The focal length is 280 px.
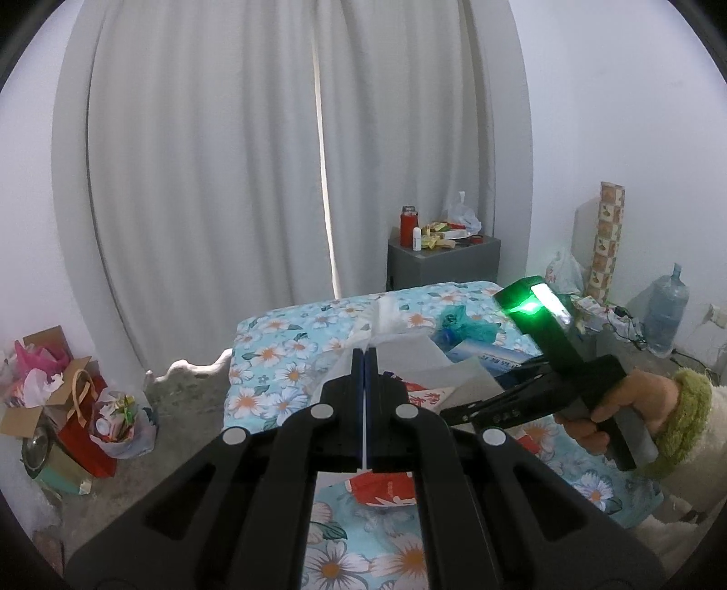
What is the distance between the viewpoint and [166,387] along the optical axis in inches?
40.17

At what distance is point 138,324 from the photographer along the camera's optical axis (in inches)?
38.26

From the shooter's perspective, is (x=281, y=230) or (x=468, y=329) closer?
(x=468, y=329)

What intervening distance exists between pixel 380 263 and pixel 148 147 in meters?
1.195

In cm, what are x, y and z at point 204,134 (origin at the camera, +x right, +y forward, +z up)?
(-64.3, 85.6, 62.1)

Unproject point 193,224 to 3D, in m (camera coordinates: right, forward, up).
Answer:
(-0.711, 0.980, 0.268)

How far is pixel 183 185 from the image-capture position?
901 millimetres

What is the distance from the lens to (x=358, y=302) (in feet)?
2.017

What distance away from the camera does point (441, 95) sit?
1215mm

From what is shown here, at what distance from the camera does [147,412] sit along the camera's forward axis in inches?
29.71

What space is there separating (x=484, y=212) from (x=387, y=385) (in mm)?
1704

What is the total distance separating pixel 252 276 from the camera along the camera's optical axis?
114.1 centimetres

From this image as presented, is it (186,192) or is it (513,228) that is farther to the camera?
(513,228)

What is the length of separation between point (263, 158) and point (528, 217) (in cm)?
131.0

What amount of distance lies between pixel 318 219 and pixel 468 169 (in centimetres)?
95.6

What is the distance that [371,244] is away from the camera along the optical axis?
1.296 meters

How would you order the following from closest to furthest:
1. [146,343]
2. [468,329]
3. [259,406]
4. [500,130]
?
1. [259,406]
2. [468,329]
3. [146,343]
4. [500,130]
